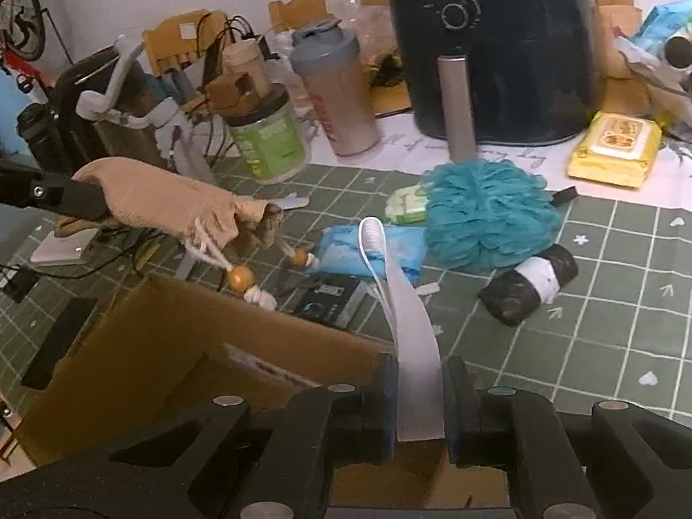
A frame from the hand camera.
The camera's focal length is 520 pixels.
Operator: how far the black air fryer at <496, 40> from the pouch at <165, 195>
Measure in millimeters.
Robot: ~432 millimeters.
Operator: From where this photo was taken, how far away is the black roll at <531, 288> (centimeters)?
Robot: ~43.7 centimeters.
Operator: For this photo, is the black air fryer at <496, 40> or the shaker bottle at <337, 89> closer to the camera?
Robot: The black air fryer.
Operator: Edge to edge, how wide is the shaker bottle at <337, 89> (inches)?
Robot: ~3.1 inches.
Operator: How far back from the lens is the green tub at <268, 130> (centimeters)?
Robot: ~67.0 centimeters.
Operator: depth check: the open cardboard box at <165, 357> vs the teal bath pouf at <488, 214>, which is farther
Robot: The teal bath pouf.
